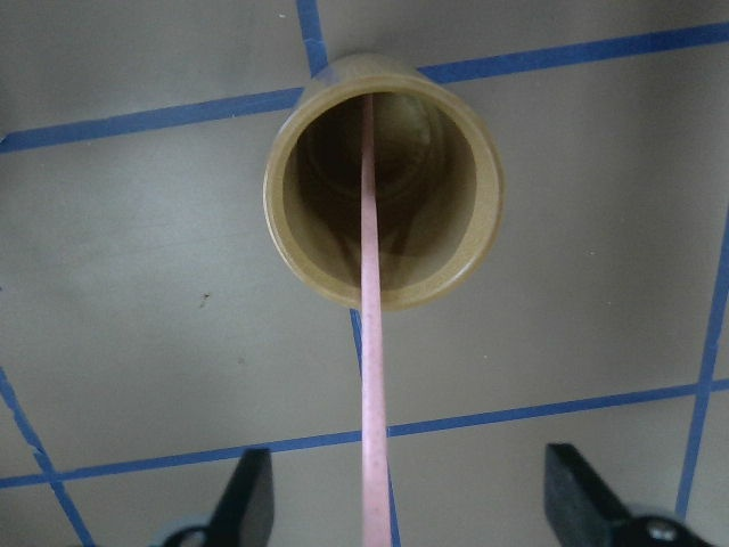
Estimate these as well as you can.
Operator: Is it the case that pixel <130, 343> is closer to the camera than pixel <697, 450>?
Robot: yes
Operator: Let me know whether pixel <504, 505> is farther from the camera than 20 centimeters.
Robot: yes
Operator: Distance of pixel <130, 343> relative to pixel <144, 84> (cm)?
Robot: 16.3 centimeters
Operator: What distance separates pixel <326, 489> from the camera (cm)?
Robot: 40.6 centimeters
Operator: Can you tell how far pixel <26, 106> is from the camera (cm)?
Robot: 27.8 centimeters
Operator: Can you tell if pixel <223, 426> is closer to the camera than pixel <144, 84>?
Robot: no
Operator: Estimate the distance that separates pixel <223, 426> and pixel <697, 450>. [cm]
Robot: 35.7 centimeters
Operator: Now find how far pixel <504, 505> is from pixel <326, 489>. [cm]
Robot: 14.2 centimeters
